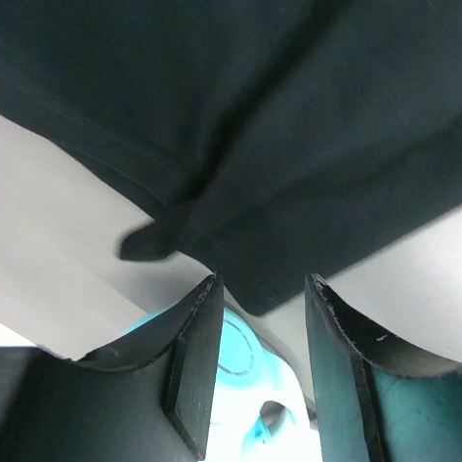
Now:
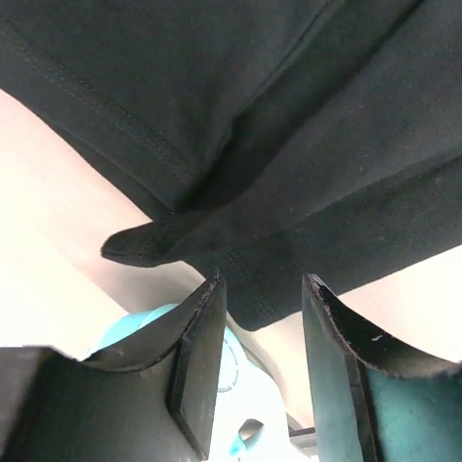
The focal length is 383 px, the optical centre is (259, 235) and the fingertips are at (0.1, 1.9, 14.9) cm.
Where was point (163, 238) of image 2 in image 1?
[166, 236]
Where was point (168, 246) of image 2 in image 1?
[171, 243]
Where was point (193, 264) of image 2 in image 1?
[198, 258]
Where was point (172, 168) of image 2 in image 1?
[166, 170]
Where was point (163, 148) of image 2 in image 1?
[158, 154]
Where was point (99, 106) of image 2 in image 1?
[98, 125]
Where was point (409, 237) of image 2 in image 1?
[392, 214]
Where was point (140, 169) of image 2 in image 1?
[139, 175]
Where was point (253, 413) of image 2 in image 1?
[271, 397]
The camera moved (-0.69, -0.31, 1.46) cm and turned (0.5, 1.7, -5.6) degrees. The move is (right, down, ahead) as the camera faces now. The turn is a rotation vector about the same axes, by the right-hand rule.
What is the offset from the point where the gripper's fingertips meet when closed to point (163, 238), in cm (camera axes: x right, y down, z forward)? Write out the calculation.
In image 1: (166, 236)
Lens distortion: small
Without the rotation = (166, 236) rotated by (-0.5, -1.7, 5.6) degrees = (154, 230)
Shift in x = 154 − 163 = -9 px, too small to triangulate
Depth by eye ≈ 14.4 cm
Right of the camera = (x − centre x) × depth / focal length = (163 − 259) × 14.4 / 383 = -3.6 cm
Down from the camera = (y − centre y) × depth / focal length = (238 − 235) × 14.4 / 383 = 0.1 cm
From the fingertips = (right, down, depth) − fingertips = (-3.6, 0.1, 14.4) − (0.1, 1.9, 14.9) = (-3.7, -1.8, -0.5) cm
Is that point where the fingertips would close? maybe
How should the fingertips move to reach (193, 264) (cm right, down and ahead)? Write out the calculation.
In image 1: (198, 258)
Lens distortion: small
Without the rotation = (198, 258) rotated by (-0.5, -1.7, 5.6) degrees = (184, 255)
Shift in x = 184 − 193 = -9 px, too small to triangulate
Depth by eye ≈ 18.3 cm
Right of the camera = (x − centre x) × depth / focal length = (193 − 259) × 18.3 / 383 = -3.2 cm
Down from the camera = (y − centre y) × depth / focal length = (264 − 235) × 18.3 / 383 = 1.4 cm
From the fingertips = (right, down, depth) − fingertips = (-3.2, 1.4, 18.3) − (0.1, 1.9, 14.9) = (-3.3, -0.5, 3.4) cm
Is that point where the fingertips would close? no
